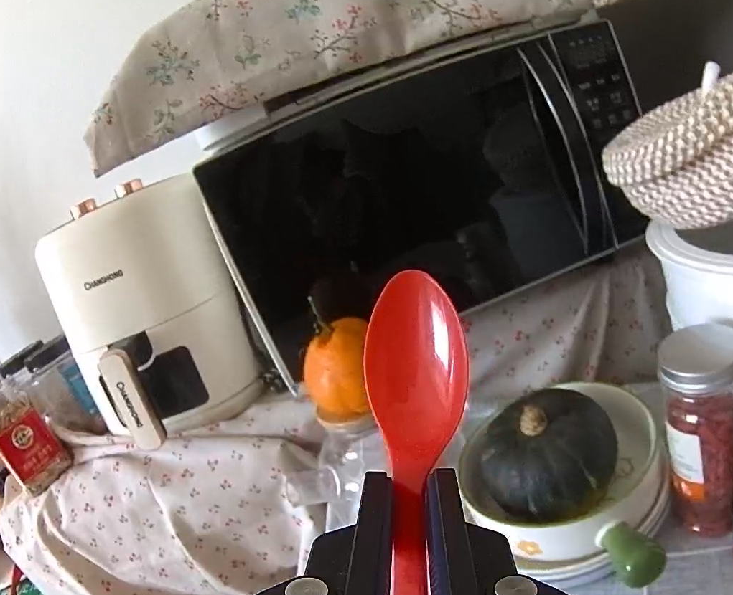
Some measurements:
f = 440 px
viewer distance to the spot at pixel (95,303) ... 54.6 centimeters
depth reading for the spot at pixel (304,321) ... 52.0 centimeters
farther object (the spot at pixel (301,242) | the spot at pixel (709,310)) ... The spot at pixel (301,242)
